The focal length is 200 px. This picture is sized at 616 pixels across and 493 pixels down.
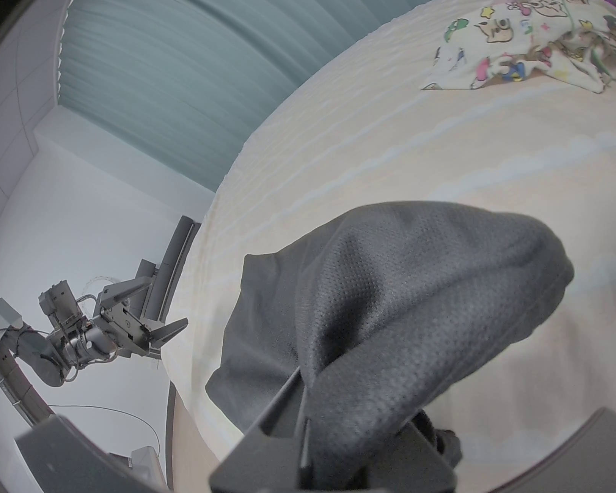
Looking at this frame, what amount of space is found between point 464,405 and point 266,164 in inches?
22.13

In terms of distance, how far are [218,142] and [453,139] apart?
6.873 ft

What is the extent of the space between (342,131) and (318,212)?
15.1cm

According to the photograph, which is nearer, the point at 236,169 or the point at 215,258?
the point at 215,258

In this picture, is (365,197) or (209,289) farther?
(209,289)

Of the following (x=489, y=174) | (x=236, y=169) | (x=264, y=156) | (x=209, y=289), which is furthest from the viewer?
(x=236, y=169)

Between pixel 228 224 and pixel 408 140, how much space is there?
47.7 cm

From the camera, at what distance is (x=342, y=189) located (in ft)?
0.676

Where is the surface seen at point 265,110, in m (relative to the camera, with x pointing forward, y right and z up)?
(1.410, -0.357, 1.092)

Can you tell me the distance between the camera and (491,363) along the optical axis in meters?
0.059

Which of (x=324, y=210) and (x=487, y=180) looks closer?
(x=487, y=180)

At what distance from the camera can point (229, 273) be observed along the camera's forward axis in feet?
1.161

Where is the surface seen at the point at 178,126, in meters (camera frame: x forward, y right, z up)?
(1.562, -1.260, 1.156)

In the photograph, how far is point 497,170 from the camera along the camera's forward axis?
91 mm

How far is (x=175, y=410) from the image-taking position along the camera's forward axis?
5.309 feet

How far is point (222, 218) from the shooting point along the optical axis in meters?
0.622

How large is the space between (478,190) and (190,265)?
0.822 metres

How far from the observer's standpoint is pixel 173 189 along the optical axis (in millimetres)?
2043

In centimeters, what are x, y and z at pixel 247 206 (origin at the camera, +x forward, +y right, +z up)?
(45.5, -14.3, 9.5)

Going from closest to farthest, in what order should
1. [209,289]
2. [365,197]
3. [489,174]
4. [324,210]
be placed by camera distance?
[489,174], [365,197], [324,210], [209,289]

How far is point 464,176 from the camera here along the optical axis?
0.109 m

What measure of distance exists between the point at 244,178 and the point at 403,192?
0.603 m

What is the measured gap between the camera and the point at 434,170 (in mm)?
130
